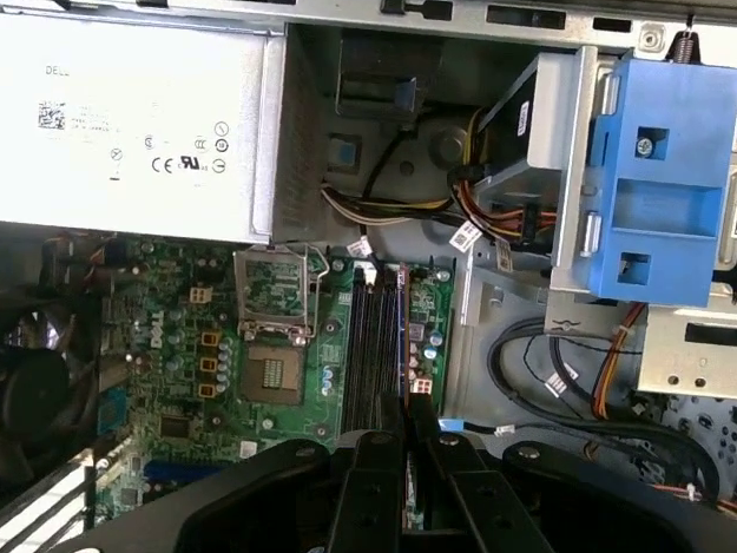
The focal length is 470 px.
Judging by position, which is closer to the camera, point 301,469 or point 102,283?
point 301,469

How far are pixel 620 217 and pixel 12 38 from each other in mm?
231

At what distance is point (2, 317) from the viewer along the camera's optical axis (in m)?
0.207

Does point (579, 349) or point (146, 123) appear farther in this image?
point (579, 349)

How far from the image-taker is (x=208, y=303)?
1.058 feet

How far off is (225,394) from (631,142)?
0.939ft

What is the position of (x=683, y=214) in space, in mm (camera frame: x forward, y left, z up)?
(165, -114, 23)

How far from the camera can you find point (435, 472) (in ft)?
0.344

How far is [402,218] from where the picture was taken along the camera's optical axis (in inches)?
12.52

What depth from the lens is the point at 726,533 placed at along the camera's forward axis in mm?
75

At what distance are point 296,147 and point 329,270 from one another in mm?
124

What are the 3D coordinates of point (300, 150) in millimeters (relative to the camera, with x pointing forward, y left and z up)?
(214, 31, 58)

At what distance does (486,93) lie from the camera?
25.4 cm

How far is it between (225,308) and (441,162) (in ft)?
0.589

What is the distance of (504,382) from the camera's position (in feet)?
1.079

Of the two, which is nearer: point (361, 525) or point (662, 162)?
point (361, 525)

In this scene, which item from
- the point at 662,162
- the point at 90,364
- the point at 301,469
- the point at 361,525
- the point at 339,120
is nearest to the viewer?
the point at 361,525

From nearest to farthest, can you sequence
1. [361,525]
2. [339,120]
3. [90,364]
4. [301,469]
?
[361,525], [301,469], [90,364], [339,120]

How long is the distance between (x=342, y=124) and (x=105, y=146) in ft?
0.573

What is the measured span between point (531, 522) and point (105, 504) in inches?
14.27

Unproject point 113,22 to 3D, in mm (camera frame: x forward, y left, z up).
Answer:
(170, 93, 93)

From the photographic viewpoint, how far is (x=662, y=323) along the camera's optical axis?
0.171 metres

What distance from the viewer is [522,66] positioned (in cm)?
19.2
